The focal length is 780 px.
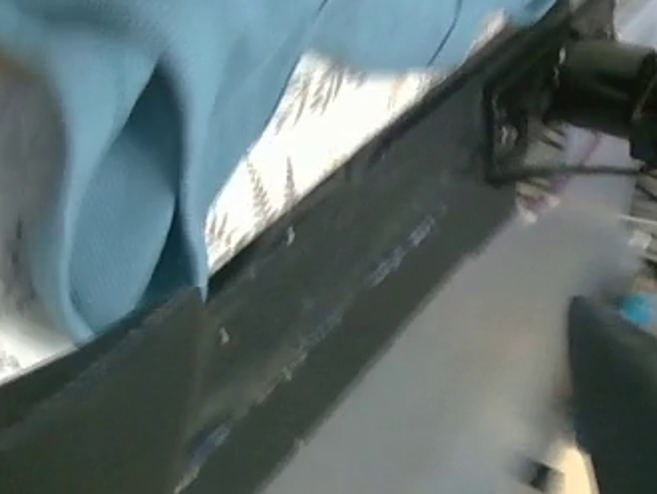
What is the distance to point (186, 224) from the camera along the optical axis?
0.793 feet

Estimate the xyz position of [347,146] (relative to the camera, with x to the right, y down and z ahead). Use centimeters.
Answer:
(0.9, -4.6, 35.2)

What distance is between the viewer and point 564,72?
1.645 feet

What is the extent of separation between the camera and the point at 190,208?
0.238 meters

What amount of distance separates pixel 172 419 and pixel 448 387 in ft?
1.413

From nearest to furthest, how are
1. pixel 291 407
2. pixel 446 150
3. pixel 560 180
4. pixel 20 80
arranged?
pixel 20 80
pixel 291 407
pixel 446 150
pixel 560 180

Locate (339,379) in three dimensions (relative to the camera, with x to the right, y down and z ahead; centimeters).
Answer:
(0.6, 6.9, 41.2)

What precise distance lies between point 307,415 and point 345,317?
52 millimetres

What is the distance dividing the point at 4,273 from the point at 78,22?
79 mm

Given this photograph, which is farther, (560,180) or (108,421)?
(560,180)

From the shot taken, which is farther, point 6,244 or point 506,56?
point 506,56

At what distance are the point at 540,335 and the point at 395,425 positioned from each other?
248 millimetres

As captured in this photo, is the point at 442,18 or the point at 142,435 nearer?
the point at 142,435

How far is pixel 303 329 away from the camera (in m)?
0.371

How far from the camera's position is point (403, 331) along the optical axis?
0.458 m

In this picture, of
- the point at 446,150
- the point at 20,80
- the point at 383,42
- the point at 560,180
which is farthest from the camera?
the point at 560,180

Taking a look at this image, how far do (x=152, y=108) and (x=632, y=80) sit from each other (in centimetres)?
35.7

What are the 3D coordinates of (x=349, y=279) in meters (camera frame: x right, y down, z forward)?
(0.011, 0.016, 0.390)

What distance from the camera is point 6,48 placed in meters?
0.200

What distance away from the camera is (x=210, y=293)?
0.309 m

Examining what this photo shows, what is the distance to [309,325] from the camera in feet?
1.224

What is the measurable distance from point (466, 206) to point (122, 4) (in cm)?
31.6

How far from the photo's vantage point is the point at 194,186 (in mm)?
233
